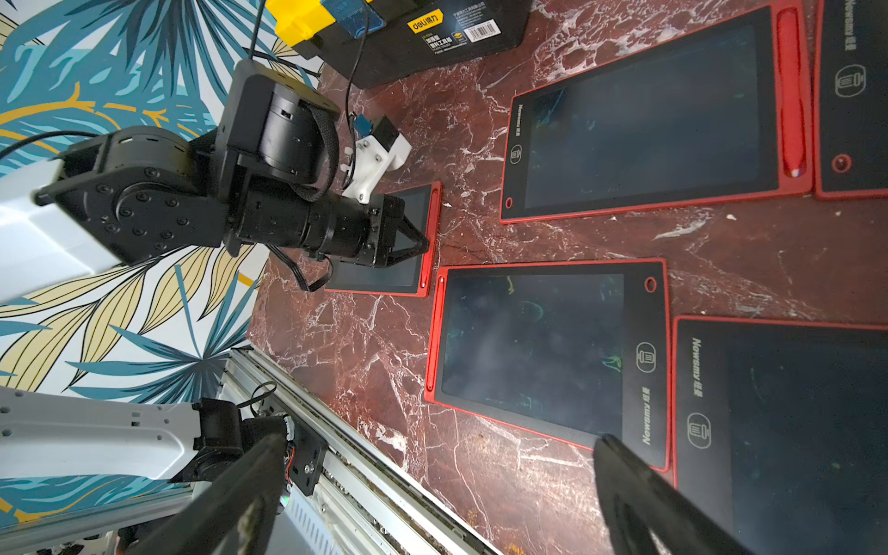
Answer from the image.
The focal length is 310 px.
Prompt: If I want the fingers aimed exactly at the writing tablet at column 682, row 124, how do I shift them without going forward, in meters?
Response: right: 0.198 m, then up: 0.076 m

Prompt: If I want the fingers aimed exactly at the stylus, how do I shift them without going forward, in meters?
Response: right: 0.253 m, then up: 0.142 m

Prompt: At what distance from the camera does the writing tablet at column 682, row 124 appear, in meters?
Response: 0.253 m

